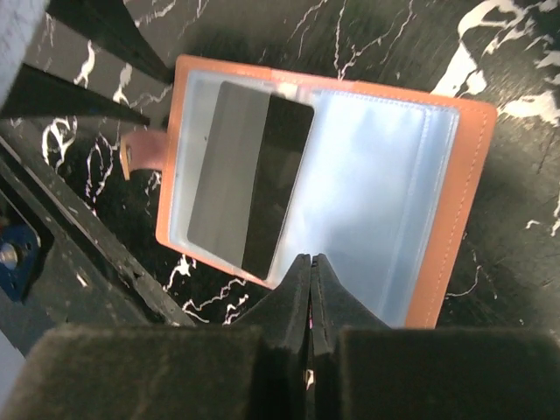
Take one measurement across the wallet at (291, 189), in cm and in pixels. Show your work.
Physical size ≈ 10.1 cm
Edges: (263, 284), (325, 77)
Size in pixels = √((325 − 263)² + (284 − 77)²) = 216 px
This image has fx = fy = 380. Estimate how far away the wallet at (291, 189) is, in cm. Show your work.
Distance from the camera = focal length × physical size ÷ size in pixels = 380 × 10.1 ÷ 216 = 17.8 cm
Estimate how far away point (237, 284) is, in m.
0.206
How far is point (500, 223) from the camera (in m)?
0.148
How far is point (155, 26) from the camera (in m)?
0.209
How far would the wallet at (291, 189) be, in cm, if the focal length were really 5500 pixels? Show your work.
Distance from the camera = focal length × physical size ÷ size in pixels = 5500 × 10.1 ÷ 216 = 257.2 cm
